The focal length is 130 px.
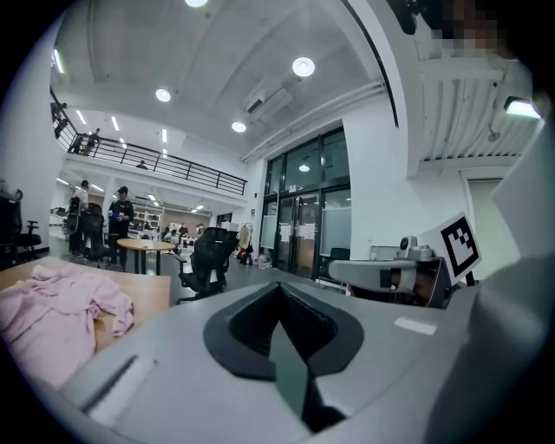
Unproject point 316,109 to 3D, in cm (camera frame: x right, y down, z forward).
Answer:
(121.0, -323.2, 308.1)

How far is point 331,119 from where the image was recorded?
10.439 feet

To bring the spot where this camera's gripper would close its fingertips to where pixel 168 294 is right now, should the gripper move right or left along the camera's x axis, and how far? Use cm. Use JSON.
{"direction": "left", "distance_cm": 56.3}

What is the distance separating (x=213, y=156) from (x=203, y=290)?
5799 mm

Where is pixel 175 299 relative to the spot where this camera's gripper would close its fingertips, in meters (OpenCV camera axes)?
(-1.474, 1.124, 1.350)

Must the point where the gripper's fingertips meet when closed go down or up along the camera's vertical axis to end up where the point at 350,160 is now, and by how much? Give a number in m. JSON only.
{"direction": "up", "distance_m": 1.446}

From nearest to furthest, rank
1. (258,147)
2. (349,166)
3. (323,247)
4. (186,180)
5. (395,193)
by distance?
(395,193) < (349,166) < (323,247) < (186,180) < (258,147)

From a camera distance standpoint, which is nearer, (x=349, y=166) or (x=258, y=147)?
(x=349, y=166)

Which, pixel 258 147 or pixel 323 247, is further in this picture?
pixel 258 147

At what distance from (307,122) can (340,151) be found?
1.476 meters

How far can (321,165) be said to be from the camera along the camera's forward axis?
3714 millimetres

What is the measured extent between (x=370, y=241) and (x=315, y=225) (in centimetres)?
157.4

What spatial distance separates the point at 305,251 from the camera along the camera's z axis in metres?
3.665

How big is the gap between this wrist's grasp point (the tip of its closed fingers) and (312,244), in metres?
3.628

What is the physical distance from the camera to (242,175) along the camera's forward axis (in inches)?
244.36

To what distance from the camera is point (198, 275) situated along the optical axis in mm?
1338

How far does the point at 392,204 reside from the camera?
1.993 m

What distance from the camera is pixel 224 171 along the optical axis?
18.372ft

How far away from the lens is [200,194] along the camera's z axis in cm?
471.8

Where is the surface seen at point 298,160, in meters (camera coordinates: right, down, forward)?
(0.852, -2.178, 4.574)

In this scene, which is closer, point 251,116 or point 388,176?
point 388,176

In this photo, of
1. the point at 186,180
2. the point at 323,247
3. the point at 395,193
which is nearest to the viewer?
the point at 395,193

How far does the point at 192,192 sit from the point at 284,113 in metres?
4.622

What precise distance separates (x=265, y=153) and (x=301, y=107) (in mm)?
2377

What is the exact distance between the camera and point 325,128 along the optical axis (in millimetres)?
3521

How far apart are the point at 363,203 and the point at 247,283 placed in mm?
3095

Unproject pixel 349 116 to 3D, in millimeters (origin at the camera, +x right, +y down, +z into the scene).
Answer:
(2017, -2839, 2768)
